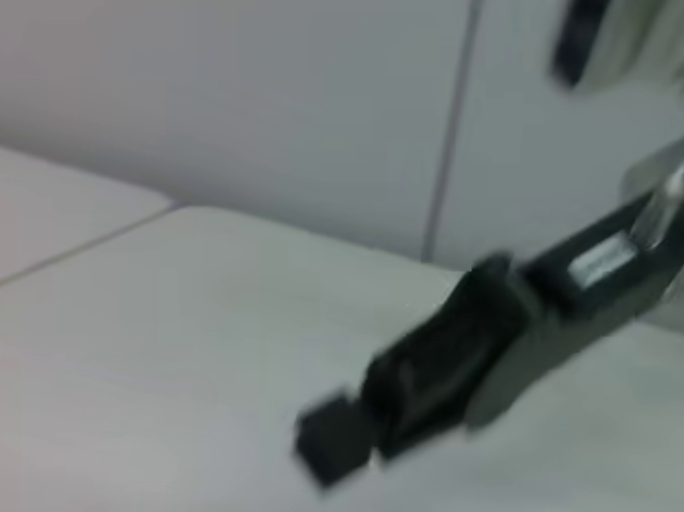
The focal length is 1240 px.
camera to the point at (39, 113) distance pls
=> 90.3 centimetres.
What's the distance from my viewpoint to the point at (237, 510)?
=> 47.3 centimetres.
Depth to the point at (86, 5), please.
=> 87.0 centimetres.
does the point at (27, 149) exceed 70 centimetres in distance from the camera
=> Yes.
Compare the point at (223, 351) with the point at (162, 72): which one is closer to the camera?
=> The point at (223, 351).
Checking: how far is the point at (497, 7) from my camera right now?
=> 79.6 centimetres.
